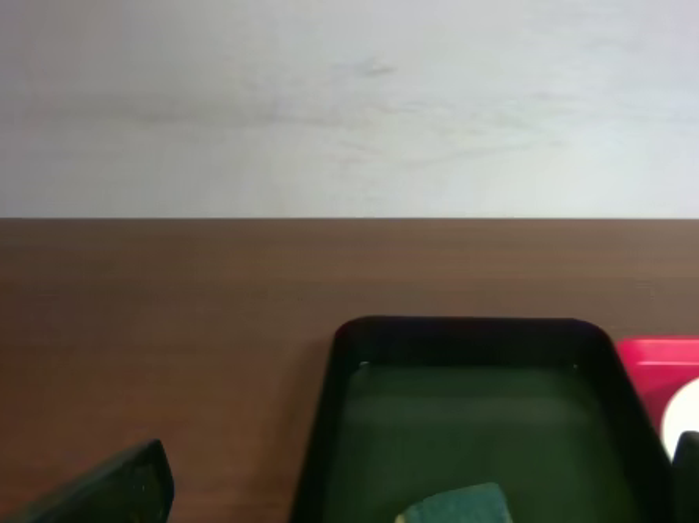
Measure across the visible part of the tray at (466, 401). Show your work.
Real size ≈ 19.1 cm
Opposite edges: (311, 440), (659, 440)
Apparent size = 659 - 311 = 348 px
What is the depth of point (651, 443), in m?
0.28
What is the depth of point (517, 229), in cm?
60.7
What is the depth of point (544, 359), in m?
0.37
